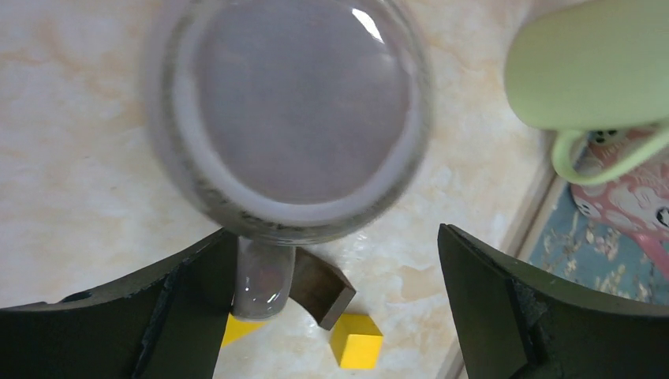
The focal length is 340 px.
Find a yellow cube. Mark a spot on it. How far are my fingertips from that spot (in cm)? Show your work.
Where the fingertips would meet: pixel (340, 234), depth ~ 14.9 cm
Yellow cube: pixel (356, 341), depth ~ 21.7 cm
Forward = object depth - fingertip depth = 21.7 - 14.9 = 6.8 cm
Right of the fingertips ~ 1.1 cm
Down from the fingertips ~ 7.8 cm
Straight-line distance = sqrt(forward**2 + right**2 + down**2) = sqrt(6.8**2 + 1.1**2 + 7.8**2) = 10.4 cm
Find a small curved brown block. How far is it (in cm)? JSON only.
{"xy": [319, 294], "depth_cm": 20.0}
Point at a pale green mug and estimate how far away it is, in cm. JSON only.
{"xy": [592, 67], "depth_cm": 18.6}
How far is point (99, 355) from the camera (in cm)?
6.1
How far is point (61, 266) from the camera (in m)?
0.183
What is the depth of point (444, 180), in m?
0.242
